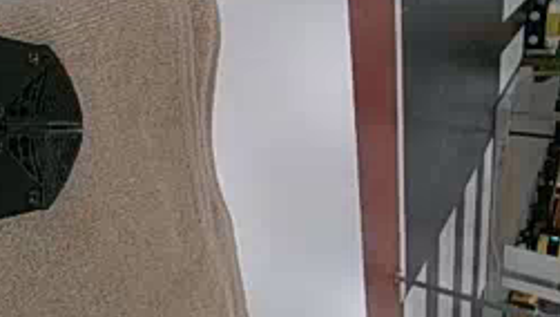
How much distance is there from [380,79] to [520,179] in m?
7.229

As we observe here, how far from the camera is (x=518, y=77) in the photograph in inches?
291.99

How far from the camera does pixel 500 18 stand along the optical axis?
19.839ft

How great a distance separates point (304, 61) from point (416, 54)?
314.7cm

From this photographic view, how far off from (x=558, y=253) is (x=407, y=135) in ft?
21.180

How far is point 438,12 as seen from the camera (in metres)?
3.721

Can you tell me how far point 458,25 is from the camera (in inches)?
167.77

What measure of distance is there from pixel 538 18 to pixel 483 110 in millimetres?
3449

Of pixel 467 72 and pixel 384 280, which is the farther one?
pixel 467 72

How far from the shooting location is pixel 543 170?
12.112 m

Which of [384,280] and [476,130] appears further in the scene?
[476,130]

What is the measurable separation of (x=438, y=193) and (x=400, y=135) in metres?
1.286

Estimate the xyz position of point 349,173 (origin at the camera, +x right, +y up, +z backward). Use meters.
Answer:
(0.072, -0.015, -0.524)

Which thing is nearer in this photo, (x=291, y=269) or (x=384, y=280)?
(x=291, y=269)

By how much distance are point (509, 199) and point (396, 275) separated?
5.298 metres

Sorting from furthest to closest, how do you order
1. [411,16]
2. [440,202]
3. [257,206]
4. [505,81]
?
1. [505,81]
2. [440,202]
3. [411,16]
4. [257,206]

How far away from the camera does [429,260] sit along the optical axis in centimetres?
437.5

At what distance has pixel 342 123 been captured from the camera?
1.616ft

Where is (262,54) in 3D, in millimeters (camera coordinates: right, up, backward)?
(-14, 79, -363)

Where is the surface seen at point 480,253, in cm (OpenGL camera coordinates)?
(256.4, -120.8, -649.4)

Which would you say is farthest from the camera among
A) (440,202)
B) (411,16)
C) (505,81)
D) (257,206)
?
(505,81)

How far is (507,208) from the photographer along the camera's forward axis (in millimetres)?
8007

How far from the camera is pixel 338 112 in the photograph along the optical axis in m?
0.480
